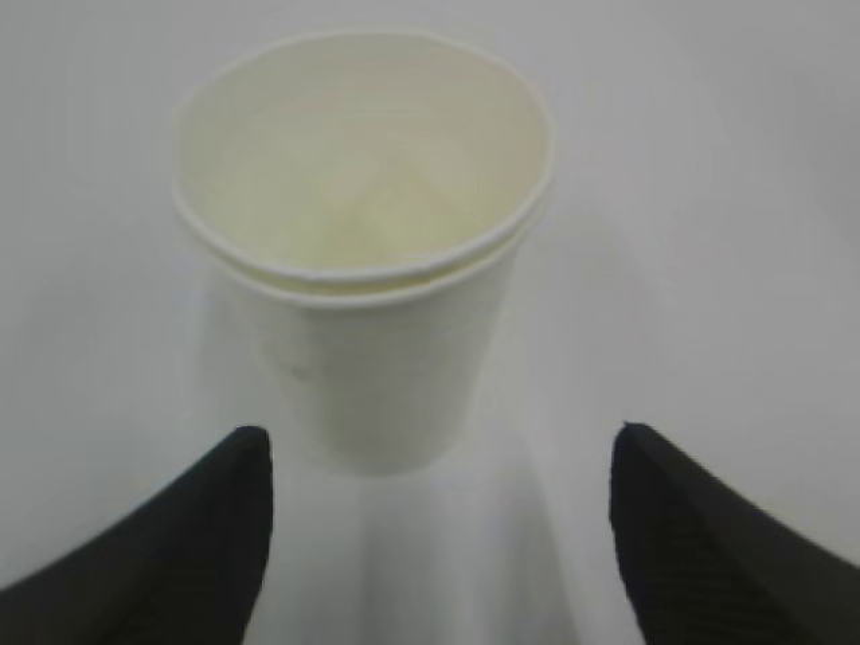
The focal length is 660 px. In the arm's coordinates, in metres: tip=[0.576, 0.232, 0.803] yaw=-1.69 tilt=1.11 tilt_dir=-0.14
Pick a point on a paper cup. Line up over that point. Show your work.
Paper cup: pixel (364, 257)
Where the gripper would land: (429, 564)
Error right in the picture: about -0.020 m
Error up in the picture: about 0.070 m
Picture right, in the arm's axes = (cos(yaw), sin(yaw)) = (cos(-1.69), sin(-1.69)) = (-0.119, -0.993)
Picture up, in the arm's axes = (-sin(yaw), cos(yaw)) = (0.993, -0.119)
Move = error right * picture right + error up * picture up = -0.020 * (-0.119, -0.993) + 0.070 * (0.993, -0.119) = (0.072, 0.012) m
Goal = tip + move = (0.576, 0.232) + (0.072, 0.012) = (0.648, 0.244) m
Length of the move = sqrt(0.072^2 + 0.012^2) = 0.073 m
Lined up already (within 0.02 m)? 0.073 >= 0.02, so no
